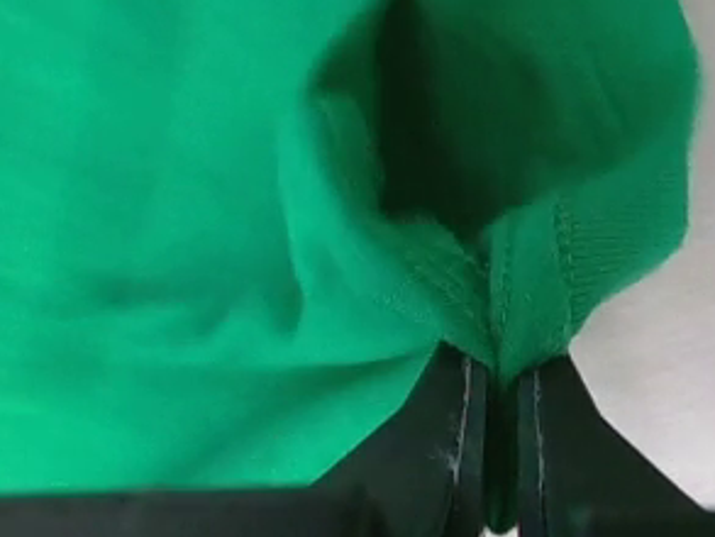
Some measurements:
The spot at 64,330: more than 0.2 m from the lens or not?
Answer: yes
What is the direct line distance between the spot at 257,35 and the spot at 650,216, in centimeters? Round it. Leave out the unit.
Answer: 9
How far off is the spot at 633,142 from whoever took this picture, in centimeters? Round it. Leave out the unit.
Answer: 18
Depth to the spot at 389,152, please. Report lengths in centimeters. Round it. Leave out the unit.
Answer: 20
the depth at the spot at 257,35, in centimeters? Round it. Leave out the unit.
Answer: 20
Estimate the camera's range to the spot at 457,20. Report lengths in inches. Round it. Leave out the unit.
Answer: 7
